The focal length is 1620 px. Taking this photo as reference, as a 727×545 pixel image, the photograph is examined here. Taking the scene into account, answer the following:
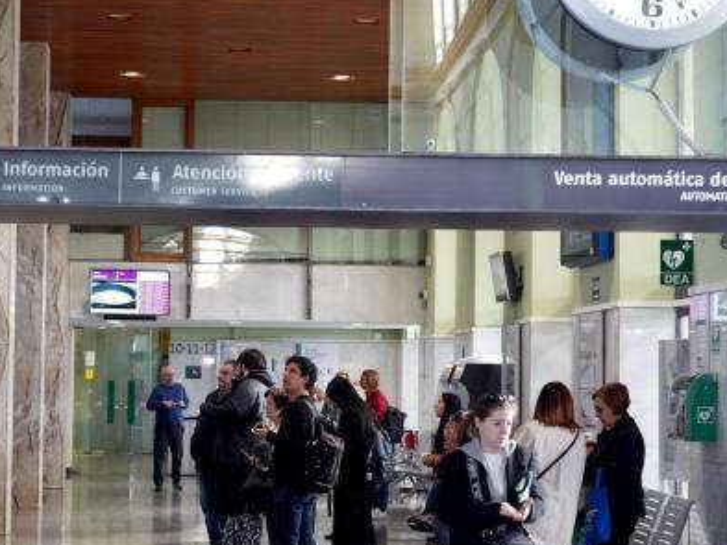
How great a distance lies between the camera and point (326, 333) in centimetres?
2487

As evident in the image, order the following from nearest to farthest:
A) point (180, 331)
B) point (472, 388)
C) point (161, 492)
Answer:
point (472, 388) < point (161, 492) < point (180, 331)

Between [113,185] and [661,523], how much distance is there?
5.03m

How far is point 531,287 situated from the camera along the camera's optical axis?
15447 mm

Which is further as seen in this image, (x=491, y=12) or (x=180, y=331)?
(x=180, y=331)

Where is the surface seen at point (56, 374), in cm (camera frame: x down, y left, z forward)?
(135, 406, 2125)

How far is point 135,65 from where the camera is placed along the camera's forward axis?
20255 mm

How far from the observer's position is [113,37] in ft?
60.2

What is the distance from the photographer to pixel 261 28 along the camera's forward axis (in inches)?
704

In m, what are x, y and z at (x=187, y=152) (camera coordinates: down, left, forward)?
(-0.48, 0.71, 6.48)

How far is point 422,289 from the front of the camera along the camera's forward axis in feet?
78.4

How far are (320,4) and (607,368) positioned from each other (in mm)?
5708

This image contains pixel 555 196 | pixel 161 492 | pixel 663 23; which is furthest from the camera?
pixel 161 492

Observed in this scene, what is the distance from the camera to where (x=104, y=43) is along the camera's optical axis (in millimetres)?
18685

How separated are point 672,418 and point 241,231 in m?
13.5

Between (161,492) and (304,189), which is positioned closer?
(304,189)

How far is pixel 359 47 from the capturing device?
1893 cm

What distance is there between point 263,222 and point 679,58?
277cm

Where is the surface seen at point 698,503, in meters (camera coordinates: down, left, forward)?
(1.57, -2.27, 11.06)

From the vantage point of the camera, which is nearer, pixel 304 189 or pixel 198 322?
pixel 304 189

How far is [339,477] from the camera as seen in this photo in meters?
10.5

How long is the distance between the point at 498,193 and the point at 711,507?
197 inches

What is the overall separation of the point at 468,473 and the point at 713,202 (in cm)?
160
